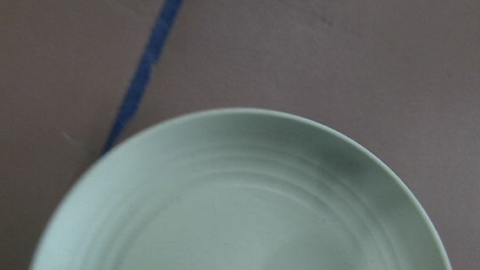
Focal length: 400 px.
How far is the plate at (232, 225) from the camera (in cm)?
21.2
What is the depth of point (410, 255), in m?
0.224
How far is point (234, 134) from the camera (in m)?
0.223
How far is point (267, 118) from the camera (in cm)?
21.7
